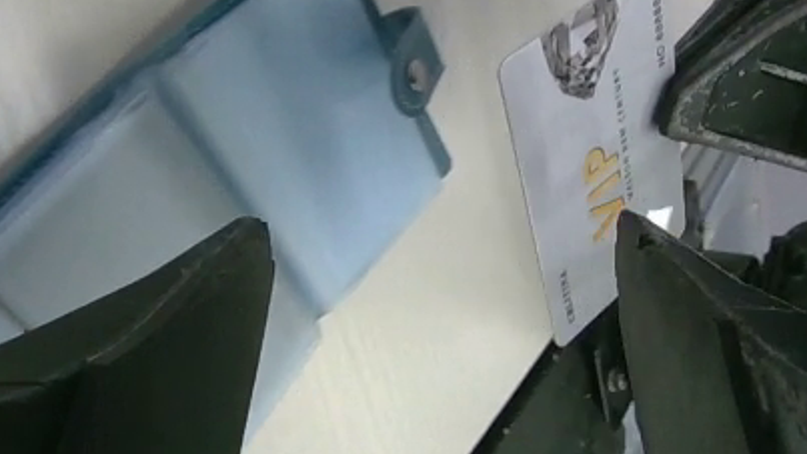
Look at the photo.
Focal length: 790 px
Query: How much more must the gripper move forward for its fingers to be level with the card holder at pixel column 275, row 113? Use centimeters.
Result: Around 6.1 centimeters.
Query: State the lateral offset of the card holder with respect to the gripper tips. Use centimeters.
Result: Left 4.5 centimeters.
